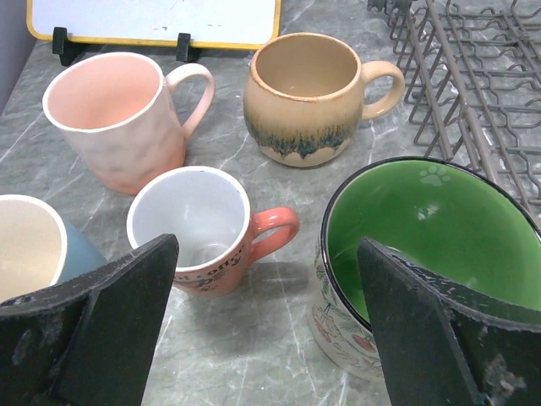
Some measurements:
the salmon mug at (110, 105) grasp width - 10.9cm
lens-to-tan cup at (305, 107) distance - 23.3cm
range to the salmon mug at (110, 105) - 28.8cm
